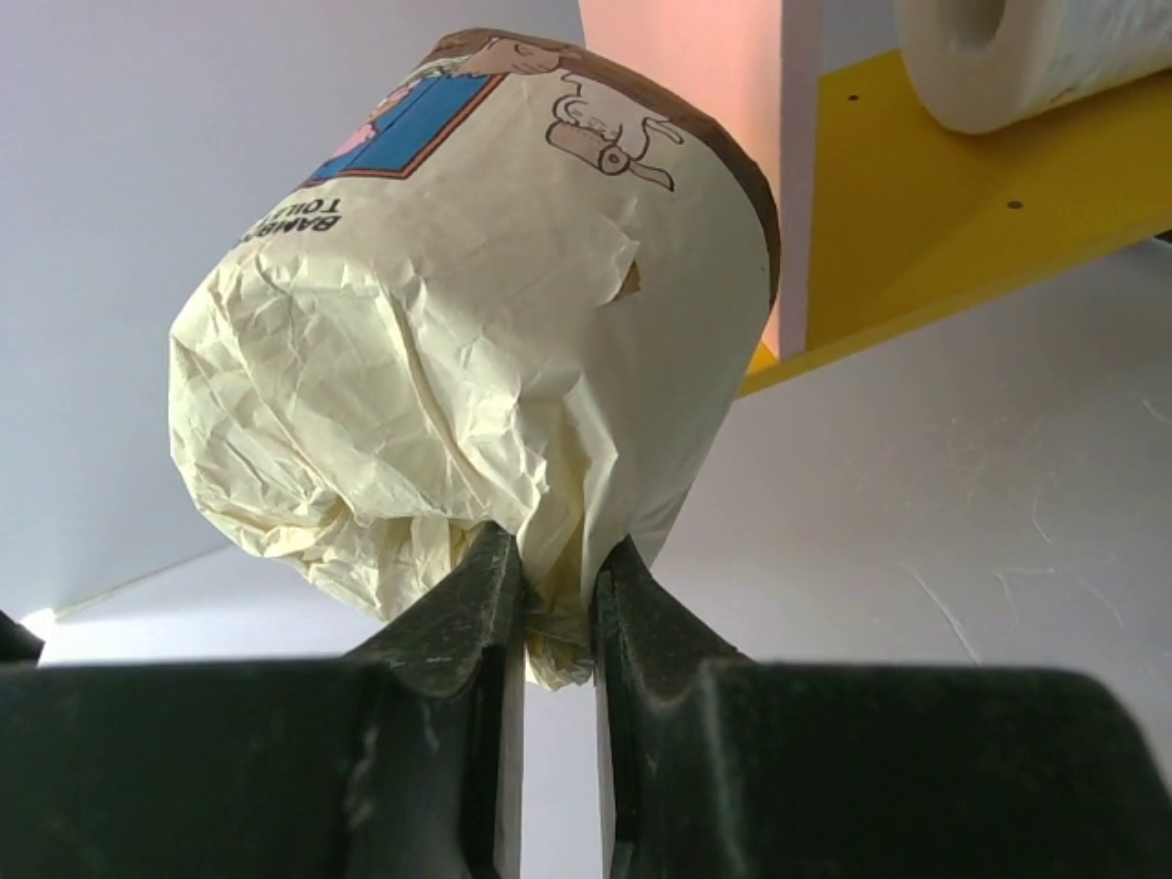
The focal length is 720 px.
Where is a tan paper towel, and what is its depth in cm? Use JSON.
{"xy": [499, 315], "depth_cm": 11.5}
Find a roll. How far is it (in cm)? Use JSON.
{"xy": [991, 65], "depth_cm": 31.2}
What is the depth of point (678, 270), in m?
0.136
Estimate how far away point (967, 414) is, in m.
0.512
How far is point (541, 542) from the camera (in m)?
0.120
